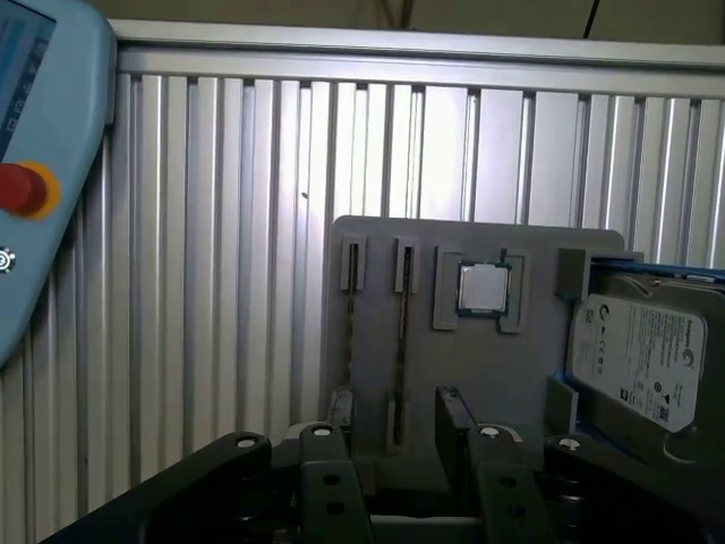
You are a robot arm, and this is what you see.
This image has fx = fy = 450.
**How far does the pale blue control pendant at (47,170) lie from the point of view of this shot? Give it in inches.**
11.3 inches.

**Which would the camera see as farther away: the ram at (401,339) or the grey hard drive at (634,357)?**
The ram.

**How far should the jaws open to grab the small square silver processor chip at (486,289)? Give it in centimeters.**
3.3 centimeters.

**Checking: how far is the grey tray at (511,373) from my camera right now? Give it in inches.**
12.6 inches.

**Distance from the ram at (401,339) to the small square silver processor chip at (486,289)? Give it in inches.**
2.7 inches.

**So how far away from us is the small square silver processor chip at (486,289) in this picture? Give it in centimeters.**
30.5 centimeters.

